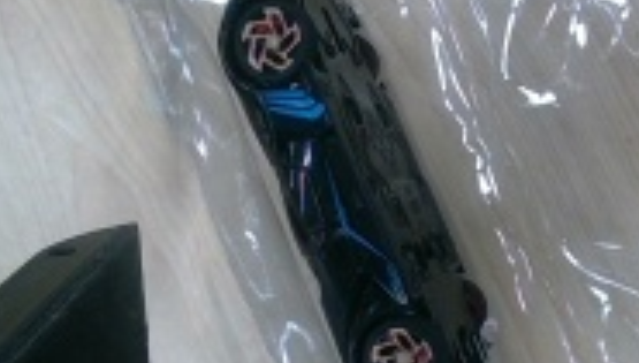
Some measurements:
What depth would a depth sensor at the camera report for pixel <257, 257>? Tell me briefly.
Answer:
Approximately 26.2 cm.
How much is the distance from pixel <561, 129> to pixel <91, 67>? Tell me briefly.
Answer:
16.6 cm or so.
Estimate the distance from the camera to pixel <91, 67>. Answer in a sentence.
Answer:
I'd say 26.7 cm.
Guess how far pixel <561, 129> is from the lens. Tell me briefly.
Answer:
About 26.6 cm from the camera.
Pixel <291, 8> — depth? Tell me briefly.
Answer:
About 20.7 cm from the camera.
Depth of pixel <599, 350> from the viewer? Answer in a sentence.
Answer:
I'd say 26.0 cm.
Give me the depth of pixel <29, 32>. Answer in a sentence.
Answer:
It's 26.8 cm away.
